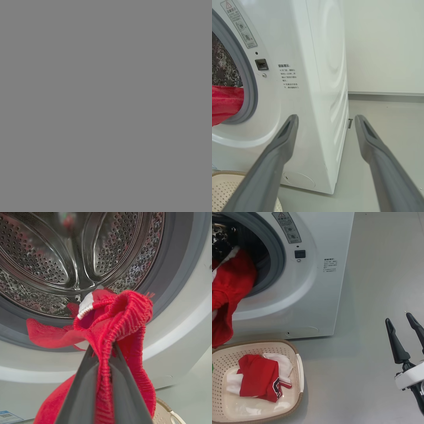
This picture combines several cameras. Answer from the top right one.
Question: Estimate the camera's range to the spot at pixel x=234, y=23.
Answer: 257 mm

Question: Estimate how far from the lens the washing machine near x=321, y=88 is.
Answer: 323 mm

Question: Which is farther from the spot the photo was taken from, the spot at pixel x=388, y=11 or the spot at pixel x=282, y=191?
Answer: the spot at pixel x=388, y=11

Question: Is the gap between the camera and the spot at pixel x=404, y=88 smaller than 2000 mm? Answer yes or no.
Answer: yes

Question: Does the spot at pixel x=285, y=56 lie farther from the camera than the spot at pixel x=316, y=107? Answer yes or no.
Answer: no

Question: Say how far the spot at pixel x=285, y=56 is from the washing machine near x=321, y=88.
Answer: 108 mm

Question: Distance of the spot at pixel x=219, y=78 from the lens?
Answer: 458 mm

